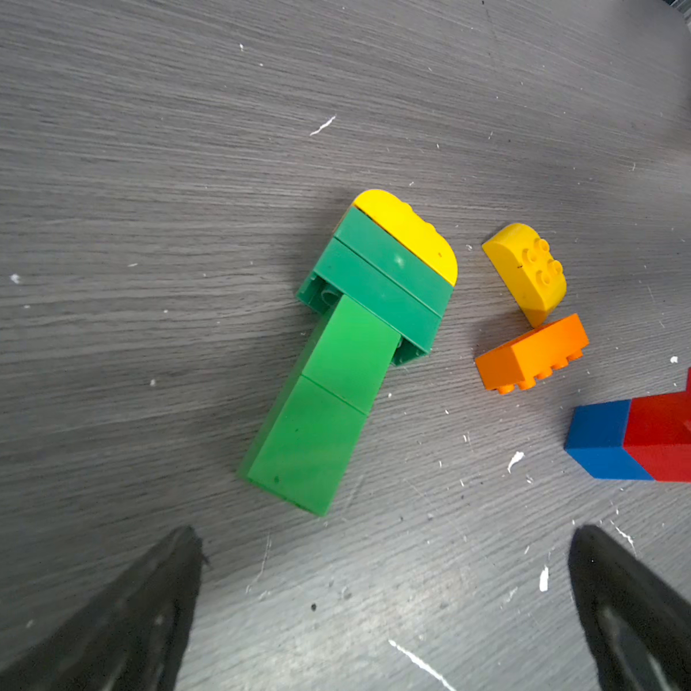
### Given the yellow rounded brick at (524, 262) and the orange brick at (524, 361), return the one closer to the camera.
Closer: the orange brick

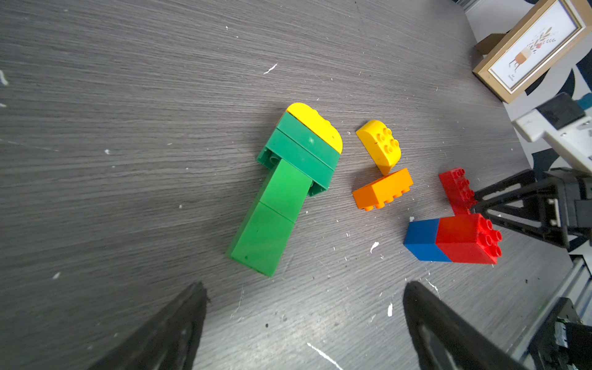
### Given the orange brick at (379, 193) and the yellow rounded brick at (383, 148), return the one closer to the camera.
Closer: the orange brick

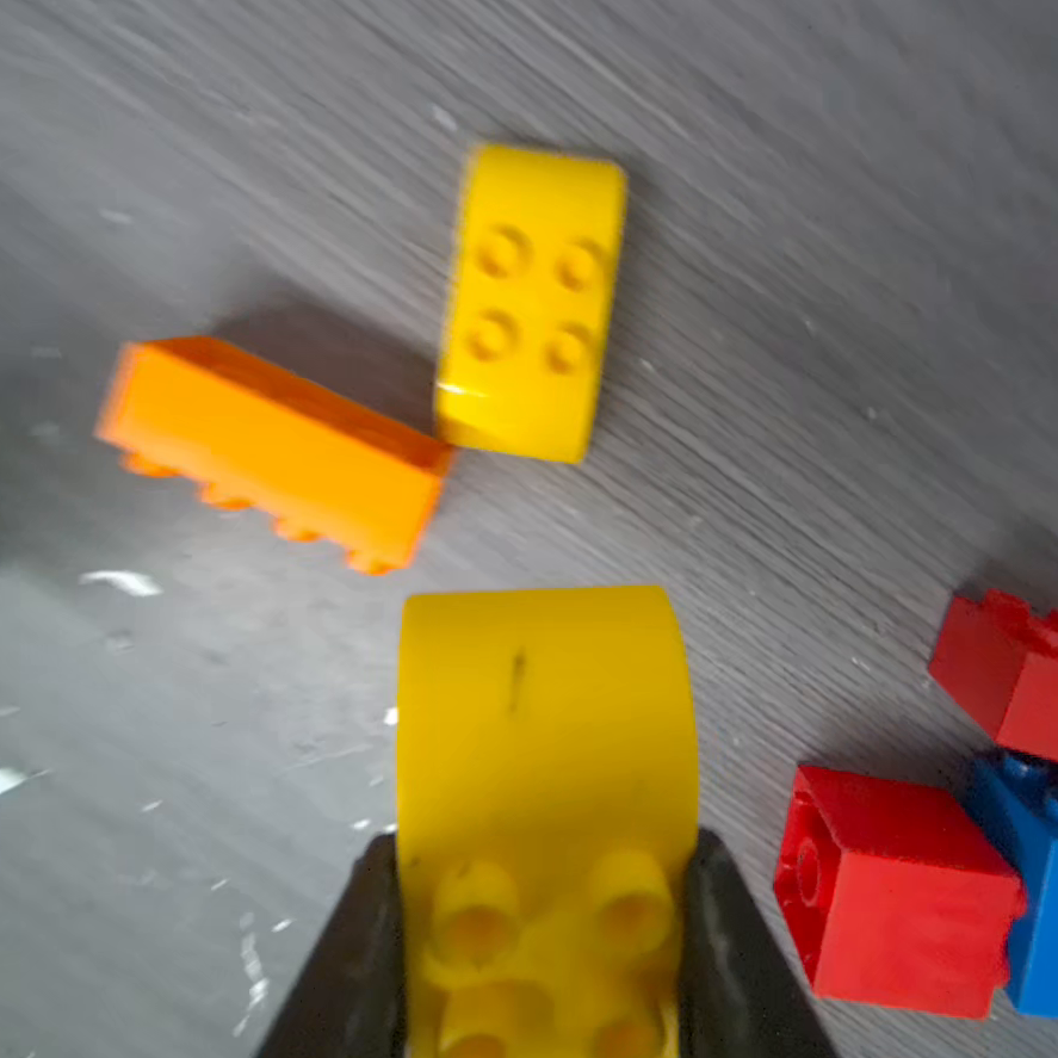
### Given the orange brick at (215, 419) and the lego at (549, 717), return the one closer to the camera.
Closer: the lego

